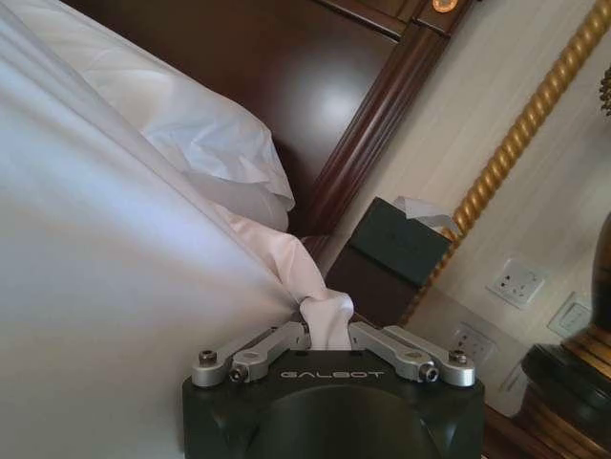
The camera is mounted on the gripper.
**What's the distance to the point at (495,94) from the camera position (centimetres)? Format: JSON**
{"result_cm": 75.9}

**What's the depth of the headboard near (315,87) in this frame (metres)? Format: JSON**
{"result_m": 0.804}

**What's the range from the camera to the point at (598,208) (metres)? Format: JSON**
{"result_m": 0.700}

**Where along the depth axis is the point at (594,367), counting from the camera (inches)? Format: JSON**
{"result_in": 18.9}

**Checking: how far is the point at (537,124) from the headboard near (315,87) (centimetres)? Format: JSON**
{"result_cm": 44.8}

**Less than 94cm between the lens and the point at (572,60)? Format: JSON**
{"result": true}

